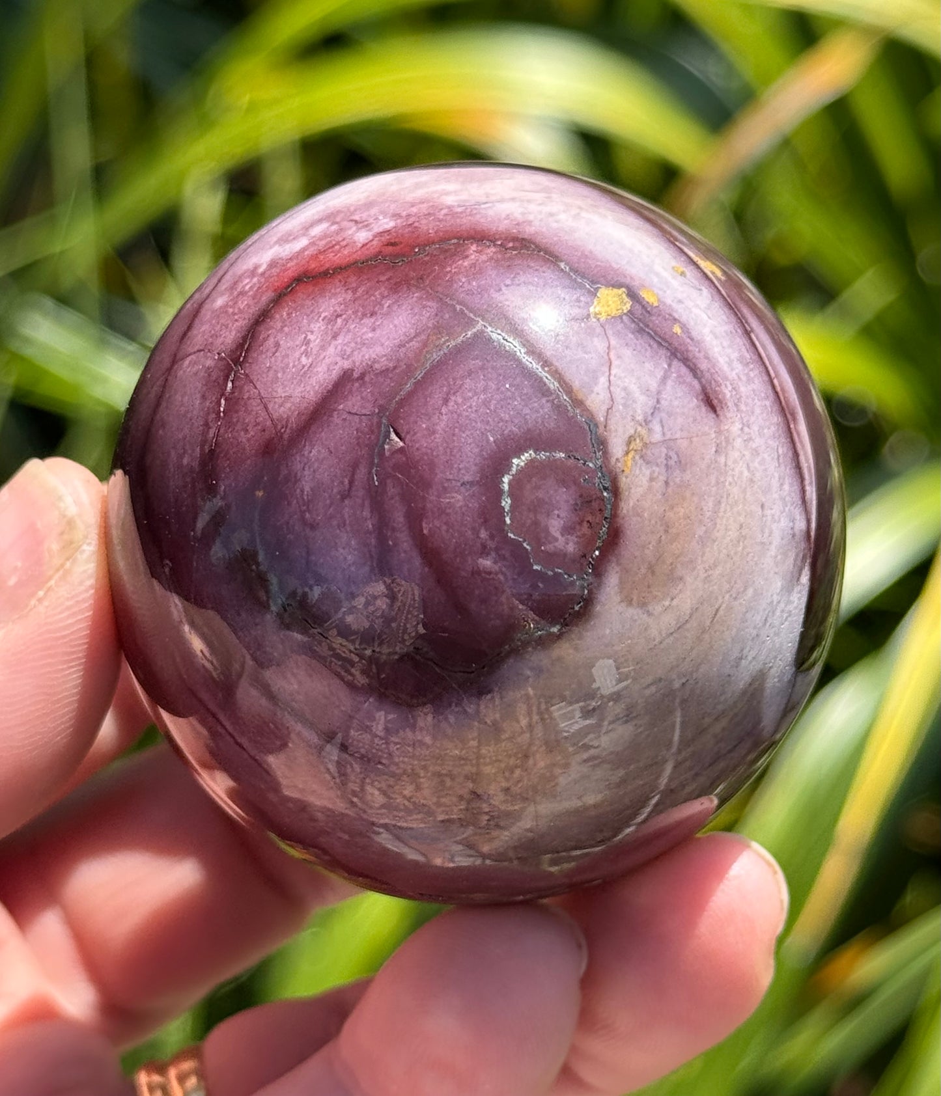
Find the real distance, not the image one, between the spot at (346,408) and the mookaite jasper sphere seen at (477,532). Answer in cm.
I'd say 1.5 centimetres.

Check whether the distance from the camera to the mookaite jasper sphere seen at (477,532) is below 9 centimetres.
No

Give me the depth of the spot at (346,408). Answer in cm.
The spot at (346,408) sits about 14.8 centimetres away.

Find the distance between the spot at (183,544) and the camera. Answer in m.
The depth is 0.152 metres.

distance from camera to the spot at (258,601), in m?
It's 0.149 metres away.

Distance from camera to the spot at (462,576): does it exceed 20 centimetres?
No

